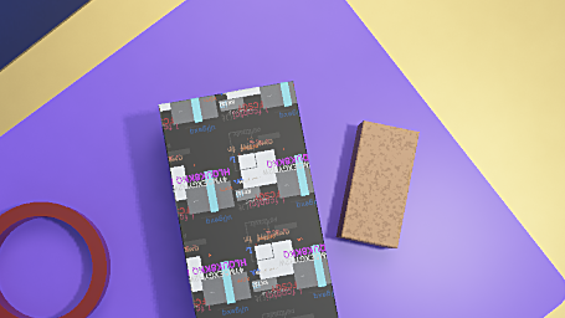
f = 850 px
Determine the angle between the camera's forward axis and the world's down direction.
8°.
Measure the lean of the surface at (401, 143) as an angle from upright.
90°.
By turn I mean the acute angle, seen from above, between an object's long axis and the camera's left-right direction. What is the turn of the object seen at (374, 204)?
79°.
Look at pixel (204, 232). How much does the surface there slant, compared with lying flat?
0°.
